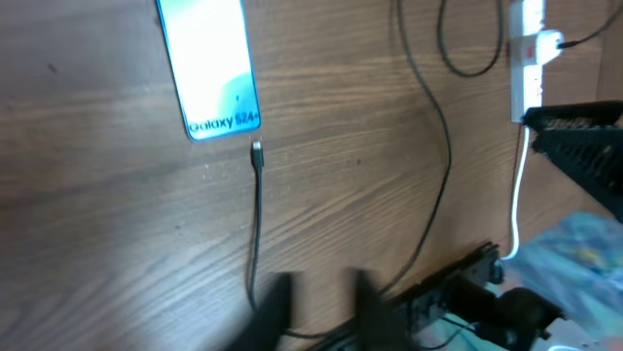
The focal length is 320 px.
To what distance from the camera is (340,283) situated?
0.443 meters

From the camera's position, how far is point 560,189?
732 millimetres

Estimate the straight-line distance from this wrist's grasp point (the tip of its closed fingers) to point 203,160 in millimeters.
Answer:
254

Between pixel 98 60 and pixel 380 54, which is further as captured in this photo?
pixel 380 54

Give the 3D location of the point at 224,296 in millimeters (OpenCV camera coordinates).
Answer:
(-100, 137, 359)

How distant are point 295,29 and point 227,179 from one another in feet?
0.584

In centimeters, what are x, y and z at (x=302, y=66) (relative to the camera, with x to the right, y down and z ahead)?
(-1.1, -12.3, 35.4)

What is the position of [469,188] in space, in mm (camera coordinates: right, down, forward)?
(278, 22, 556)

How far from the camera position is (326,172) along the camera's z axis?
0.397 m

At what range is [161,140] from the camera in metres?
0.297

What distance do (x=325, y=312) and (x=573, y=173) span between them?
332mm

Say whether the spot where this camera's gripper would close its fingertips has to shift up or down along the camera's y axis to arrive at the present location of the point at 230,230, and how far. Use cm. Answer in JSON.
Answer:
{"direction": "down", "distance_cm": 2.6}

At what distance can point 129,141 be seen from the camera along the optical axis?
0.932 feet

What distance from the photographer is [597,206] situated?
783 mm

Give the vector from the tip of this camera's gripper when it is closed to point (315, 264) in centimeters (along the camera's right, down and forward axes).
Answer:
(0.6, 8.2, 32.1)

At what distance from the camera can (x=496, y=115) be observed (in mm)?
555

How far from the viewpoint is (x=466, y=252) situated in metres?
0.588

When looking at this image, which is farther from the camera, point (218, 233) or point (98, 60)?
point (218, 233)

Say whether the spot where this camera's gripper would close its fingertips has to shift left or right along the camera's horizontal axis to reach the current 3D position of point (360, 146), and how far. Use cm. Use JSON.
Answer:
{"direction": "right", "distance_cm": 6.4}

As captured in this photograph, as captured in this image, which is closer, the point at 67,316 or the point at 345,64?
the point at 67,316

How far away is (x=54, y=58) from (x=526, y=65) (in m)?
0.631

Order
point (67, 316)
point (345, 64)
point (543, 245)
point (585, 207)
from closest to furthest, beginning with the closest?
point (67, 316)
point (345, 64)
point (585, 207)
point (543, 245)

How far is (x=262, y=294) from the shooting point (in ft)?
1.259

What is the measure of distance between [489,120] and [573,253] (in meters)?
0.601

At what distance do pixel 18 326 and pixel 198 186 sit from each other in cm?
18.7

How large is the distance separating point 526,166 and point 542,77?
17.4 cm

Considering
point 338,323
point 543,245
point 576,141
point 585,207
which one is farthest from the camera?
point 543,245
